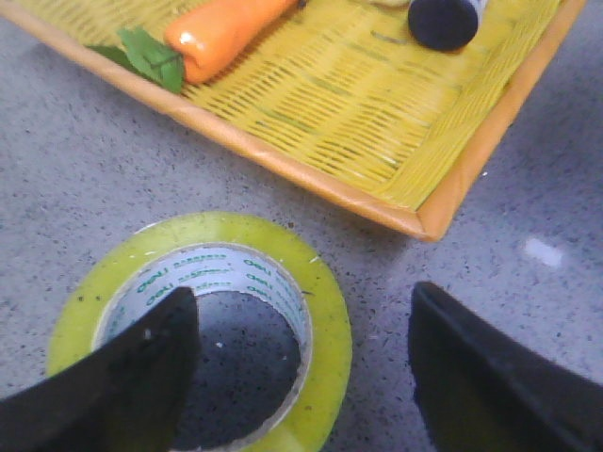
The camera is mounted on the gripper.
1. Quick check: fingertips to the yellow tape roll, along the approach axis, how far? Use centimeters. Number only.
8.0
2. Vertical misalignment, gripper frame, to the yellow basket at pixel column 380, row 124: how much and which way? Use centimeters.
up 1.9
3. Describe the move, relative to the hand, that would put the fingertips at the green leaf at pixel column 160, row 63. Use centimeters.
left 7.7, then up 5.5, then forward 18.0
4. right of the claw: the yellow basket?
yes
